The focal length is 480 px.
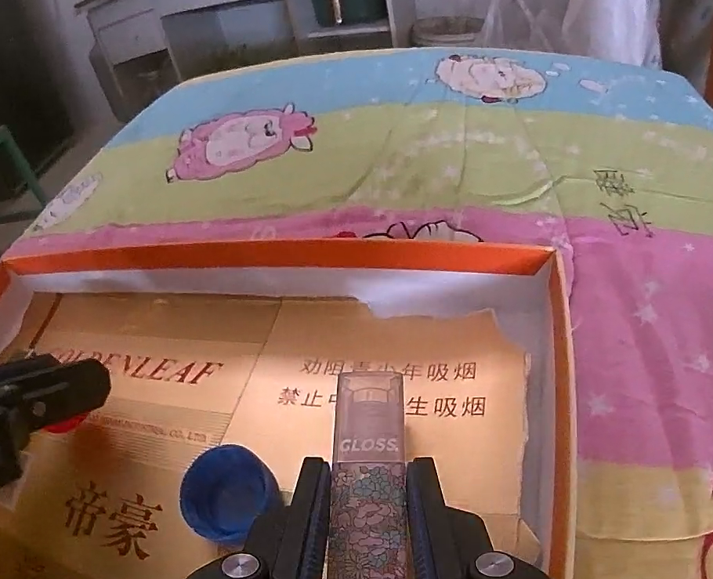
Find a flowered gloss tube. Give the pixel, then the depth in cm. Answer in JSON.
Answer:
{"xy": [367, 485], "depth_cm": 12.0}

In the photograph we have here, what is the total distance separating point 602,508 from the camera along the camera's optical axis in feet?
0.42

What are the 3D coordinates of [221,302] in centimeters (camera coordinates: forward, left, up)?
(21.5, 6.2, -0.5)

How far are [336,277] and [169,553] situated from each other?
0.12 m

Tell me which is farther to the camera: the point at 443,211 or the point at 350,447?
the point at 443,211

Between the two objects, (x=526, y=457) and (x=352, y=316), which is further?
(x=352, y=316)

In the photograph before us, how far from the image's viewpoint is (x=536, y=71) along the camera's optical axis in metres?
0.36

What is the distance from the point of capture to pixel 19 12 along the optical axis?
5.981 ft

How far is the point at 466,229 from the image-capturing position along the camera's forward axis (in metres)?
0.23

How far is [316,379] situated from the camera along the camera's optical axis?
176mm

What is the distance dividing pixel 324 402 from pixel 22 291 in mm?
220

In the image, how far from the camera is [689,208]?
0.717 feet

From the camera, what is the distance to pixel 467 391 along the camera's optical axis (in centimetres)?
16.0

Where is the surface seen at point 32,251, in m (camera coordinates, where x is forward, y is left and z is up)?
(0.303, 0.242, 0.036)

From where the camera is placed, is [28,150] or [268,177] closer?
[268,177]

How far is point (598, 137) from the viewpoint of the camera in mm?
276

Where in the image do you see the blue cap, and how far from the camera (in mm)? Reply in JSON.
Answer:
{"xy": [226, 504], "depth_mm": 138}

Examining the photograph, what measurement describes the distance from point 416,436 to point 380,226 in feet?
0.38

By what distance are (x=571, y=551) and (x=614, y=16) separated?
1.27 meters
